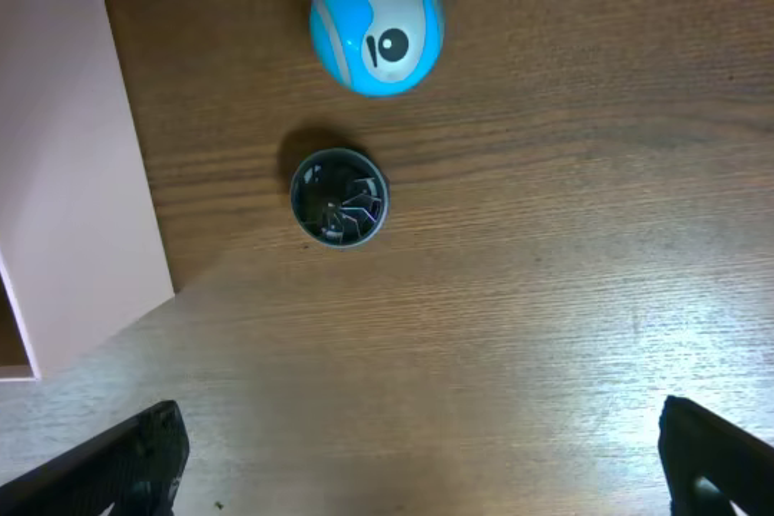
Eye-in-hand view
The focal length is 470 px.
the smooth blue ball seen at (377, 36) horizontal side vs hand: left
the smooth blue ball seen at (377, 36) along-axis offset from the fingertips: 13.6 centimeters
the smooth blue ball seen at (377, 36) vertical displacement from end effector boresight, wrist camera: up: 7.4 centimeters
